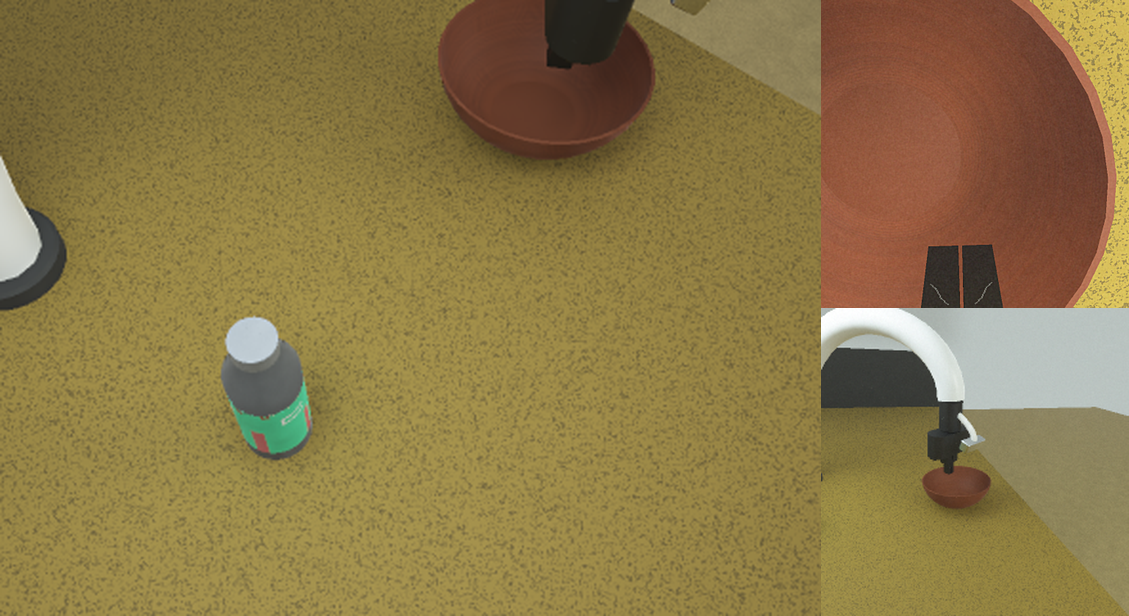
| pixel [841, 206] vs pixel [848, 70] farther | Pixel [841, 206]. |
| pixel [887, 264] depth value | 20.4 centimetres. |
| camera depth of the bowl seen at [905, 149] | 19.1 centimetres. |
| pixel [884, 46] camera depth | 16.5 centimetres. |
